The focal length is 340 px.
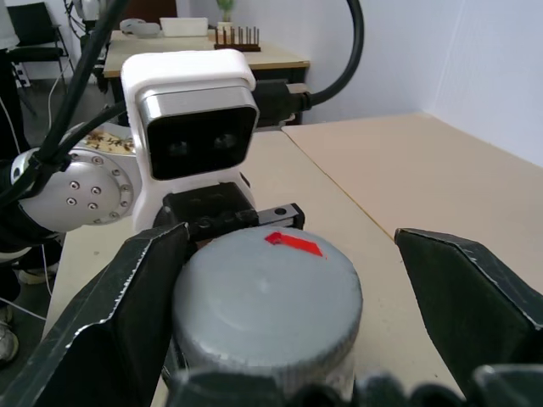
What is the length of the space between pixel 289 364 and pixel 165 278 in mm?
34

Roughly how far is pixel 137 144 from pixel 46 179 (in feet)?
0.19

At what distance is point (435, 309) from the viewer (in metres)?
0.08

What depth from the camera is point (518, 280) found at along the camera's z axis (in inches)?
2.52

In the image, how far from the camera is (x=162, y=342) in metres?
0.07

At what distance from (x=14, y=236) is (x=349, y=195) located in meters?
0.41

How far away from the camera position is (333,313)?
0.07m

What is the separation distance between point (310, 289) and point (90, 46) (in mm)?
120

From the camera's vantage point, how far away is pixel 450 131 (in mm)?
770

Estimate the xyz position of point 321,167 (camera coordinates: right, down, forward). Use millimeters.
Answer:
(94, -62, 580)

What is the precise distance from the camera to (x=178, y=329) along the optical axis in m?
0.07

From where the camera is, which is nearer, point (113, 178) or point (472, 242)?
point (472, 242)

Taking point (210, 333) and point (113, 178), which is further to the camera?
point (113, 178)

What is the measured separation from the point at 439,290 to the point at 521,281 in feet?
0.06

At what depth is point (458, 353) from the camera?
0.07 m

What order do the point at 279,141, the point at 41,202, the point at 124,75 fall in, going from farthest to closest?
the point at 279,141, the point at 41,202, the point at 124,75

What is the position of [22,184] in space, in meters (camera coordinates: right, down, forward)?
(-0.112, -0.008, 0.151)

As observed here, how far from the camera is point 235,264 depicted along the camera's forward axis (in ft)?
0.29

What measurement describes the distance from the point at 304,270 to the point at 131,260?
0.04 meters

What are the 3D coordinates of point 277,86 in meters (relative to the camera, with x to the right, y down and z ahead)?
(0.004, -0.049, 0.141)

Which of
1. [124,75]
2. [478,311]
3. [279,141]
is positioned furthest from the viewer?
[279,141]

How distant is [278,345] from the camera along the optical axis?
0.07m

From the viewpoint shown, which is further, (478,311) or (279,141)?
(279,141)
